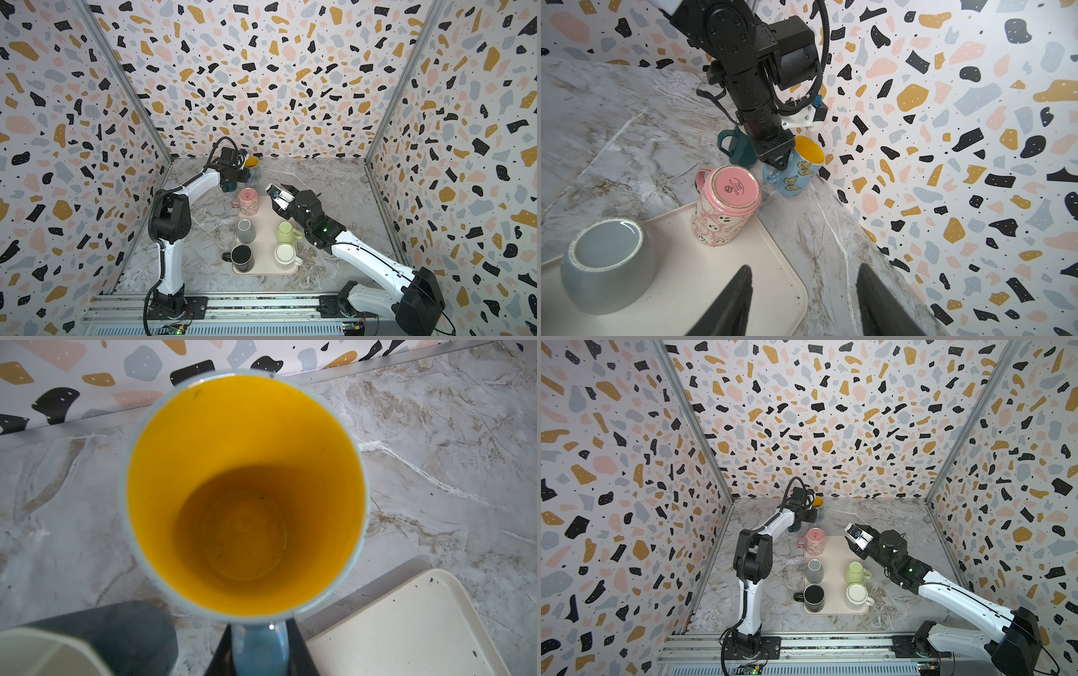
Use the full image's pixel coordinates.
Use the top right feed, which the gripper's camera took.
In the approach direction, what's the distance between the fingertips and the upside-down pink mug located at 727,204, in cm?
approx. 15.5 cm
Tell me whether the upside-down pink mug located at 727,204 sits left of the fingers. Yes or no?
yes
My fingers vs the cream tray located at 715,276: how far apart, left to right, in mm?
left by 143 mm
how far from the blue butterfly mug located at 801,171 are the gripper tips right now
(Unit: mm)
approx. 302 mm
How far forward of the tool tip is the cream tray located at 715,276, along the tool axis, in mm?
approx. 138 mm
